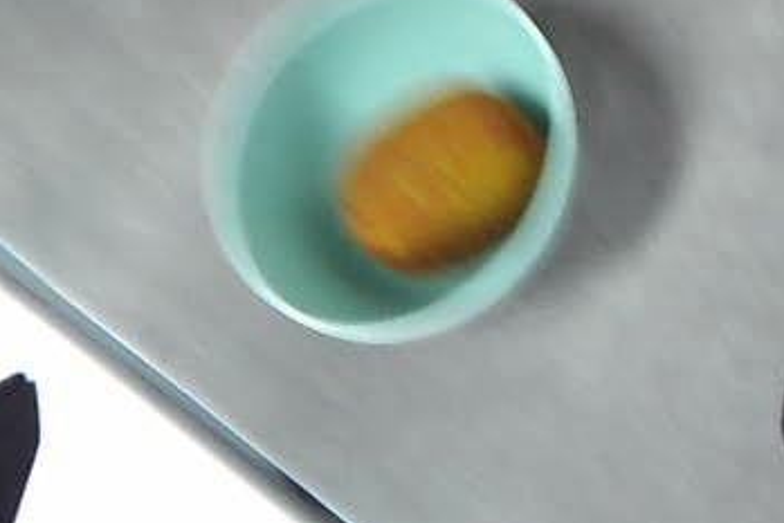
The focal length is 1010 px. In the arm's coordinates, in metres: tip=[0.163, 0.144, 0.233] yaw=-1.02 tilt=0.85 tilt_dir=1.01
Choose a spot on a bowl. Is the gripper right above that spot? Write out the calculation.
Bowl: pixel (277, 151)
Spot straight below the gripper: (724, 493)
Offset right in the picture ~ -0.130 m
Offset up in the picture ~ 0.110 m
Picture right, in the arm's axes = (cos(yaw), sin(yaw)) = (cos(-1.02), sin(-1.02)) = (0.523, -0.852)
Picture up, in the arm's axes = (-sin(yaw), cos(yaw)) = (0.852, 0.523)
Move = offset right * picture right + offset up * picture up = -0.130 * (0.523, -0.852) + 0.110 * (0.852, 0.523) = (0.026, 0.168) m
New position = tip + move = (0.163, 0.144) + (0.026, 0.168) = (0.189, 0.312) m
Length of the move = sqrt(0.026**2 + 0.168**2) = 0.170 m
Lined up (within 0.02 m)? 0.170 >= 0.02, so no
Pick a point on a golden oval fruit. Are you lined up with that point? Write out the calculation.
Golden oval fruit: pixel (443, 176)
Spot straight below the gripper: (724, 493)
Offset right in the picture ~ -0.066 m
Offset up in the picture ~ 0.091 m
Picture right, in the arm's axes = (cos(yaw), sin(yaw)) = (cos(-1.02), sin(-1.02)) = (0.523, -0.852)
Picture up, in the arm's axes = (-sin(yaw), cos(yaw)) = (0.852, 0.523)
Move = offset right * picture right + offset up * picture up = -0.066 * (0.523, -0.852) + 0.091 * (0.852, 0.523) = (0.043, 0.104) m
New position = tip + move = (0.163, 0.144) + (0.043, 0.104) = (0.206, 0.248) m
Length of the move = sqrt(0.043**2 + 0.104**2) = 0.113 m
Lined up (within 0.02 m)? 0.113 >= 0.02, so no
